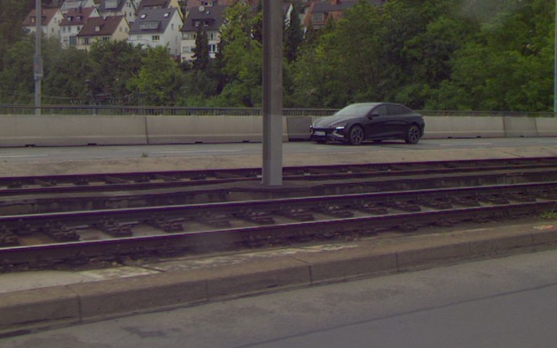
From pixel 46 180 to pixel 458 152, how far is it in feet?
36.5

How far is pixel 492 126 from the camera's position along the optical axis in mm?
34878

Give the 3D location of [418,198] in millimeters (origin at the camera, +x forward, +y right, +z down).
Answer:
(11290, 2048, 324)

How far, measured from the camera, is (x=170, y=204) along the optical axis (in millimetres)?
8935

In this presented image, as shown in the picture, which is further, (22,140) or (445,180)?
(22,140)

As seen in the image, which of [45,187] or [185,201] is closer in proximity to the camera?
[185,201]

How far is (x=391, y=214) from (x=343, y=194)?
1.61 metres

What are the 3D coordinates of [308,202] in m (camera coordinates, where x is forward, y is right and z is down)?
(10.21, 0.39, 0.38)

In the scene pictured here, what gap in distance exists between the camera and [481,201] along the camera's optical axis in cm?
1024

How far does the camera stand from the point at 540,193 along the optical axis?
11013mm

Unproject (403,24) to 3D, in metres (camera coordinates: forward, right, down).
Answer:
(58.46, 9.84, -11.63)

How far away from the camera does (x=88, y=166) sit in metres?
13.0

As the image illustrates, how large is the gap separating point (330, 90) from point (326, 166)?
49.3 metres

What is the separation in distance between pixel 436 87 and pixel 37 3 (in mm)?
36182

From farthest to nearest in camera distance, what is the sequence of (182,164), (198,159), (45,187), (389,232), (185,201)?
(198,159) → (182,164) → (45,187) → (185,201) → (389,232)

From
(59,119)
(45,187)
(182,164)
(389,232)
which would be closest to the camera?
(389,232)

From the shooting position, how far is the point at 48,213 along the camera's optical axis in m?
7.83

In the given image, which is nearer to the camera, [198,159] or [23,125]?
[198,159]

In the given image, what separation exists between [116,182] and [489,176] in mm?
7386

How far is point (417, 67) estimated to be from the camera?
5726cm

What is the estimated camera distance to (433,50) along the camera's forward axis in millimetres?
56621

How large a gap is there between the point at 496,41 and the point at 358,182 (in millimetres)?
45809

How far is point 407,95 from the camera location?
56580 mm
